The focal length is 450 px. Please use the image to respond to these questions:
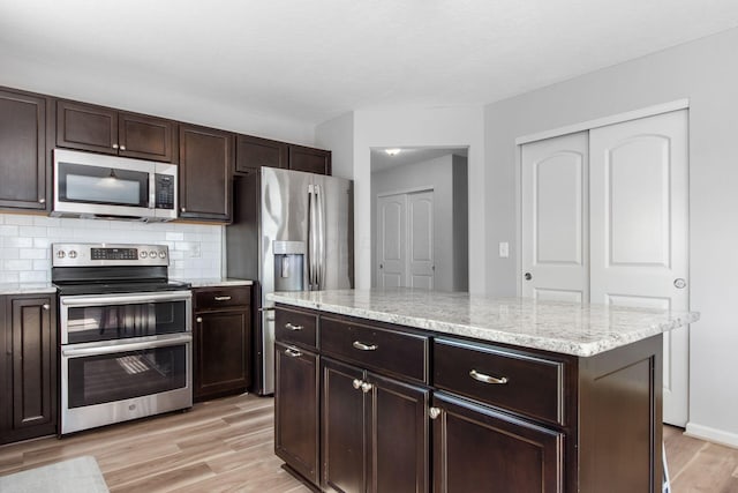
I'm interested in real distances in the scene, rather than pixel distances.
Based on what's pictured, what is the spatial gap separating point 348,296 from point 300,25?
5.27ft

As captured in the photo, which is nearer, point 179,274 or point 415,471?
point 415,471

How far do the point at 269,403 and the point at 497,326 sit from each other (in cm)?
253

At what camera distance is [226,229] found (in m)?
3.93

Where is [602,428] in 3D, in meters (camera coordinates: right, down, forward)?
(0.62, 0.48, 1.19)

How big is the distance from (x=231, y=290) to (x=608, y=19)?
9.92ft

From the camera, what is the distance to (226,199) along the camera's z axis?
3.66 meters

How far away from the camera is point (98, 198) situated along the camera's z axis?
3.04m

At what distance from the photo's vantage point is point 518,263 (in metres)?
3.77

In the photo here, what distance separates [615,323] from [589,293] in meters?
2.16

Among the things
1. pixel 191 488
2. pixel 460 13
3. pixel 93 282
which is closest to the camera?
pixel 191 488

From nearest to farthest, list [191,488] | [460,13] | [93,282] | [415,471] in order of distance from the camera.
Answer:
[415,471] < [191,488] < [460,13] < [93,282]

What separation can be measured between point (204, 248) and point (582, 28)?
318 cm

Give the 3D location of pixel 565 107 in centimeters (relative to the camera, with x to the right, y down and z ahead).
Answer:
(150, -105, 344)

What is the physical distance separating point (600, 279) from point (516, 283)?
0.70 m

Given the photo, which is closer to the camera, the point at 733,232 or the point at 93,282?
the point at 733,232

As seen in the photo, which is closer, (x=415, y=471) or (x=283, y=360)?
(x=415, y=471)

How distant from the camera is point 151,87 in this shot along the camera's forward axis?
11.8ft

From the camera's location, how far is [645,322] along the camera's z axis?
135cm

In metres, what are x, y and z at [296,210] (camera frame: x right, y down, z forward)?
(-0.58, -0.29, 3.61)

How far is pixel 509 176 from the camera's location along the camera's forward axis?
12.6 ft

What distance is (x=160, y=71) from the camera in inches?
128

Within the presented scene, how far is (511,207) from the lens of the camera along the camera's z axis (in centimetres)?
382
